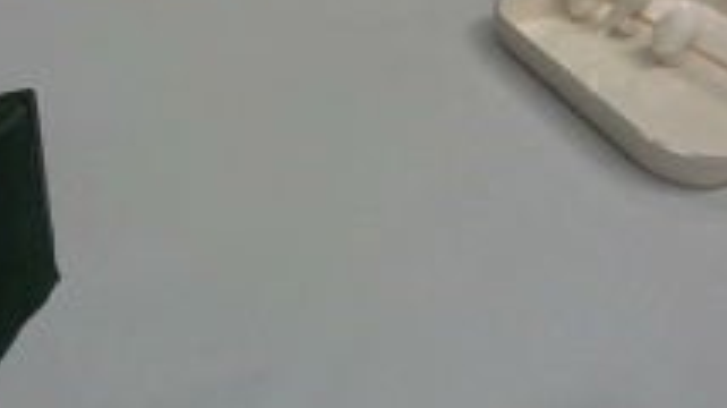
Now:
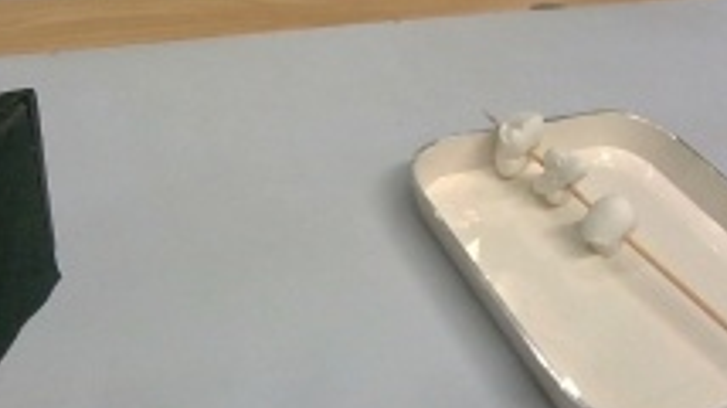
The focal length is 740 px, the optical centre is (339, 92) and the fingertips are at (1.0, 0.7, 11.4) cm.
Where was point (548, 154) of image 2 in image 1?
out of view
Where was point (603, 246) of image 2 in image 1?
[670, 54]
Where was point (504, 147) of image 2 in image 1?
out of view
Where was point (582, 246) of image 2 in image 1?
[653, 61]
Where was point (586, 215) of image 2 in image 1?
[653, 34]
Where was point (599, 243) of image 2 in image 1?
[667, 51]
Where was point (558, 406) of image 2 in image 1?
[646, 165]
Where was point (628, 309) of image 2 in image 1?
[699, 100]
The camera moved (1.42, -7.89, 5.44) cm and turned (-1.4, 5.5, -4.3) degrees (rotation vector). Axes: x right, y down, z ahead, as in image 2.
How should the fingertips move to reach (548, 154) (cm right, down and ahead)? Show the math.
Match in image 1: out of view, so can't triangulate
Estimated depth ≈ 32.7 cm
Right of the camera = (x - centre x) * depth / focal length = (548 - 339) * 32.7 / 740 = 9.2 cm
Down from the camera = (y - centre y) * depth / focal length = (154 - 92) * 32.7 / 740 = 2.7 cm
From the fingertips = (right, down, depth) - fingertips = (9.2, 2.7, 32.7) - (1.0, 0.7, 11.4) = (8.2, 2.0, 21.3) cm
Between the fingers? no
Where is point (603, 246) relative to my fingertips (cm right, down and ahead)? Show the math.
Match in image 1: (670, 54)
Lens distortion: small
Without the rotation = (670, 54) rotated by (1.4, -5.5, 4.3) degrees = (591, 59)
Parallax in y = 59 - 246 = -187 px
Pixels from centre = 59 - 92 = -33 px
Depth = (focal length * move down - pixels from centre * move ahead) / parallax = (740 * (-7.89) - (-33) * 5.44) / (-187) = (-5838.6 - (-179.52)) / (-187) = -5659.08 / (-187) = 30.3 cm
Right of the camera = (x - centre x) * depth / focal length = (603 - 339) * 30.3 / 740 = 10.8 cm
Down from the camera = (y - centre y) * depth / focal length = (246 - 92) * 30.3 / 740 = 6.3 cm
From the fingertips = (right, down, depth) - fingertips = (10.8, 6.3, 30.3) - (1.0, 0.7, 11.4) = (9.8, 5.6, 18.9) cm
Between the fingers? no
